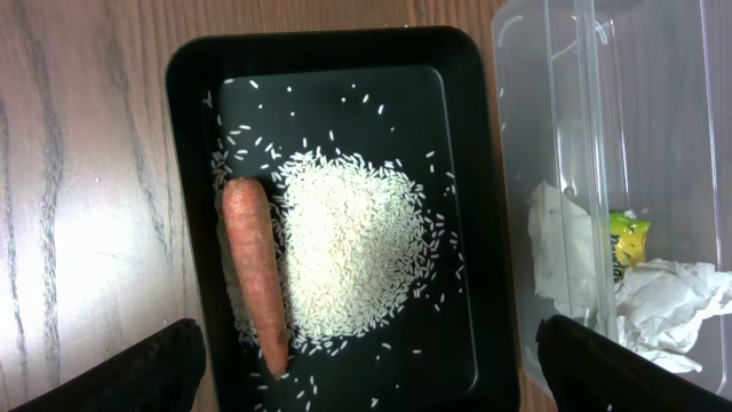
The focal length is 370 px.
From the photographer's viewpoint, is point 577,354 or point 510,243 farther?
point 510,243

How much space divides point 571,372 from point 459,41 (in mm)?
211

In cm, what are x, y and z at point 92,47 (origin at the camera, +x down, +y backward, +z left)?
(-9.6, -22.2, 16.8)

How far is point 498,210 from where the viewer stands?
242 mm

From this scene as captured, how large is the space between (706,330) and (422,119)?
0.249 metres

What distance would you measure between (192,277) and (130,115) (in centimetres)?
10.8

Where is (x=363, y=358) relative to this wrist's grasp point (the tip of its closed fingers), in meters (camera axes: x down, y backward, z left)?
(0.074, -0.168, 0.003)

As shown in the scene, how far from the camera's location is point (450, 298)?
277 millimetres

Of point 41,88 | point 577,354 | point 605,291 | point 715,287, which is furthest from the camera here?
point 715,287

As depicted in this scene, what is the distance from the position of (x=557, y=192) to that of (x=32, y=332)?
0.328m

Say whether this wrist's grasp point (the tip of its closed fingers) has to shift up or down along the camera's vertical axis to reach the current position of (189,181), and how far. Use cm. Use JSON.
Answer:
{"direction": "up", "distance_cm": 4.8}

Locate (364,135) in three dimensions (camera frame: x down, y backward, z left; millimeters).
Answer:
(-49, -259, 3)

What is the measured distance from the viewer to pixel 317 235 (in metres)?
0.252

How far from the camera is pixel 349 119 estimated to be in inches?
10.08

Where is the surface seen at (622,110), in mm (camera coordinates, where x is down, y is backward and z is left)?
(-79, -303, -209)

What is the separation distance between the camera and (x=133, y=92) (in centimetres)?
22.8

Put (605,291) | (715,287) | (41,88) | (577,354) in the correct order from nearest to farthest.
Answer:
1. (577,354)
2. (605,291)
3. (41,88)
4. (715,287)

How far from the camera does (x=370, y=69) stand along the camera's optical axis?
25.8 centimetres

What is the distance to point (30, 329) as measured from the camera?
0.220 metres

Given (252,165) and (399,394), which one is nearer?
(252,165)

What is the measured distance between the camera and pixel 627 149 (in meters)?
0.304

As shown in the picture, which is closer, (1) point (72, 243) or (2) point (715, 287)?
(1) point (72, 243)

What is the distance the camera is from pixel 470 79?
247 millimetres

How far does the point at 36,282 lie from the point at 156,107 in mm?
127

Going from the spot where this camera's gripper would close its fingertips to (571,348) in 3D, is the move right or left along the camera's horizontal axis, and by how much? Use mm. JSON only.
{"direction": "right", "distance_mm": 43}

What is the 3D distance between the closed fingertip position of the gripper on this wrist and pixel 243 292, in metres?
0.154

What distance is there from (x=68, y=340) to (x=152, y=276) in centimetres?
6.1
